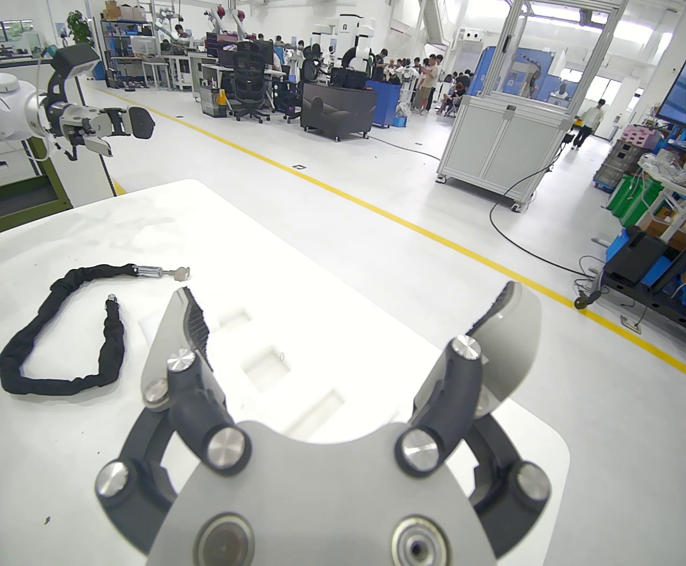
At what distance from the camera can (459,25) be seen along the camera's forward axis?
5145mm

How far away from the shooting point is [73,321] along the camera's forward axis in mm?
364

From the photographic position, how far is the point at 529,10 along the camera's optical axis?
262.1 centimetres

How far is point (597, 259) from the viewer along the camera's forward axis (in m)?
2.040

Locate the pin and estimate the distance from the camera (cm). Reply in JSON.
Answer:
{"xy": [111, 297], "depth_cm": 38.9}

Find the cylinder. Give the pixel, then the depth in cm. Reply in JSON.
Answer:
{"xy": [148, 272], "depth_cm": 44.3}

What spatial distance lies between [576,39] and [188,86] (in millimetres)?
6050

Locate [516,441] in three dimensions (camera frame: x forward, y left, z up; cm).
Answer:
(30.1, -22.9, -21.8)

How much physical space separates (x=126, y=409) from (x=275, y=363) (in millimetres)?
185

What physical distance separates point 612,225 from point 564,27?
278.4 centimetres

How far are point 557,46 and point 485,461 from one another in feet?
17.384

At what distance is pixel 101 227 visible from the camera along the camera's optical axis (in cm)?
53.6

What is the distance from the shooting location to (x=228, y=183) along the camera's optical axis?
209.6 cm

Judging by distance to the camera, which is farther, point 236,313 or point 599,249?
point 599,249

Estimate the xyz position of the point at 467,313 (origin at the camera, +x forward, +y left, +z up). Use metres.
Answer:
(1.342, -0.697, -0.233)

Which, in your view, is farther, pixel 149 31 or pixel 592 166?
pixel 592 166

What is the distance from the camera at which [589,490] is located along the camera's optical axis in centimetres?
74.6

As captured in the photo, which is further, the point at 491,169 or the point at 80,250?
the point at 491,169

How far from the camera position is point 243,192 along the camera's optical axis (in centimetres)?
200.9
